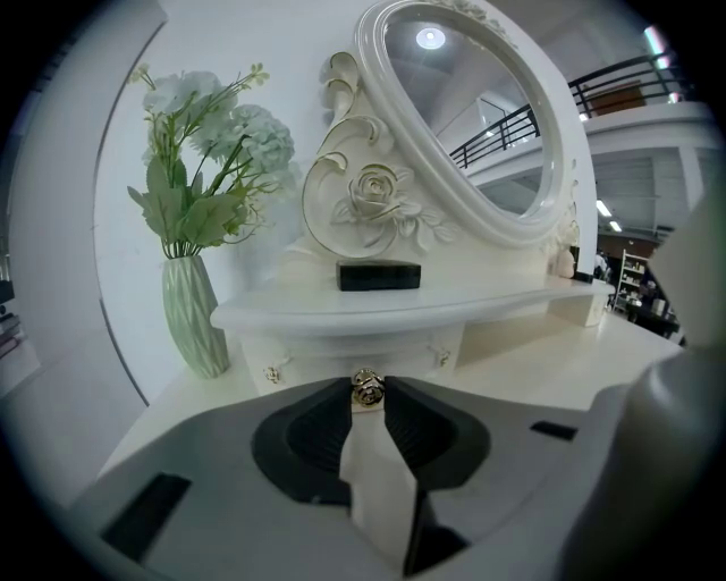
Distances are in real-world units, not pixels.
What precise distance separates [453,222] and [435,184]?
0.199 ft

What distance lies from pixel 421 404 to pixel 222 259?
12.14 inches

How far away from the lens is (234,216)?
124 millimetres

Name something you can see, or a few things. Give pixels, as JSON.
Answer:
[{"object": "mirror", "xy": [478, 126]}]

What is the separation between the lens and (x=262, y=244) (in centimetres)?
20.9

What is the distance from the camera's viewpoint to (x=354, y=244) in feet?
0.680

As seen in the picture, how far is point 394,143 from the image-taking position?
6.85 inches

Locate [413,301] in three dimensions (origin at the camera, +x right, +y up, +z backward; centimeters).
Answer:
(3.0, -0.5, -10.5)

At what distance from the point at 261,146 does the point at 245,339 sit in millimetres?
131

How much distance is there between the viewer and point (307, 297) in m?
0.112

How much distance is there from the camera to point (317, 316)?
85mm

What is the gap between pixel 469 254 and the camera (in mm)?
238

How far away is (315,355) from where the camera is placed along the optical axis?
0.340 feet

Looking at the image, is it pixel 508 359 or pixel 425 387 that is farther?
pixel 508 359

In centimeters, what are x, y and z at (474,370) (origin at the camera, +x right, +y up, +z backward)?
(11.9, -8.6, -16.0)

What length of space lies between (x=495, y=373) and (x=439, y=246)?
0.578 ft

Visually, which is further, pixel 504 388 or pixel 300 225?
pixel 300 225
